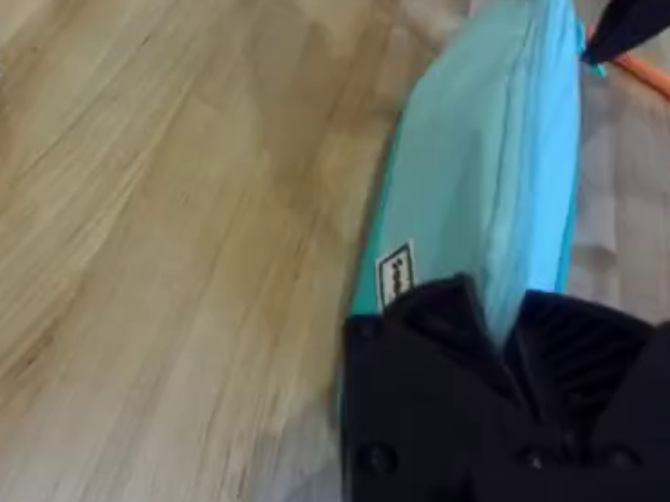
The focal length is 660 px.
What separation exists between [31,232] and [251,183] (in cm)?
9.5

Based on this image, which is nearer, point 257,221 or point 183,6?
point 257,221

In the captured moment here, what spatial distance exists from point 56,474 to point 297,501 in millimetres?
80

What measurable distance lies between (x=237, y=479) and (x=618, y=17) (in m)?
0.25

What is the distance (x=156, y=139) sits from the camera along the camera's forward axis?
0.31 m

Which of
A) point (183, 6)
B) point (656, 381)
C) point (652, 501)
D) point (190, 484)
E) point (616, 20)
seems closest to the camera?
point (652, 501)

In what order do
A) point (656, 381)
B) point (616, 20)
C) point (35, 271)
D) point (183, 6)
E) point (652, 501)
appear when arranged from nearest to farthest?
point (652, 501) < point (656, 381) < point (35, 271) < point (616, 20) < point (183, 6)

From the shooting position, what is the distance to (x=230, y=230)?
0.29 m

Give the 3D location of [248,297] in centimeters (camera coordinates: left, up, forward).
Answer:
(3.5, -1.9, 26.8)

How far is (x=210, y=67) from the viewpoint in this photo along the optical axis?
0.34 m

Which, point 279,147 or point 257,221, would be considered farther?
point 279,147

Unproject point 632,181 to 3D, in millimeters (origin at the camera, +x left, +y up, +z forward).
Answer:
(-163, 38, 359)

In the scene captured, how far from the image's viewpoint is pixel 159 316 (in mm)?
255

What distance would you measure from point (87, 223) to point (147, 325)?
0.06 meters

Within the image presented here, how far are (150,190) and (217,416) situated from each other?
10.8 centimetres

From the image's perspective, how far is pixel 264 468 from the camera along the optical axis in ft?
0.76

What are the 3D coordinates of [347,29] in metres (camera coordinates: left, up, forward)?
(-0.007, 0.131, 0.386)

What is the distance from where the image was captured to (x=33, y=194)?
0.28 meters

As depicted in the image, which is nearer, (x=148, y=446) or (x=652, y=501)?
(x=652, y=501)

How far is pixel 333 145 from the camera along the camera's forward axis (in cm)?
32.8

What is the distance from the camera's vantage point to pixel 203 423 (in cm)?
23.5

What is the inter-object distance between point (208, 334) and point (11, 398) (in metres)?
0.07

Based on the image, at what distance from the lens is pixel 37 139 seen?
0.960 feet
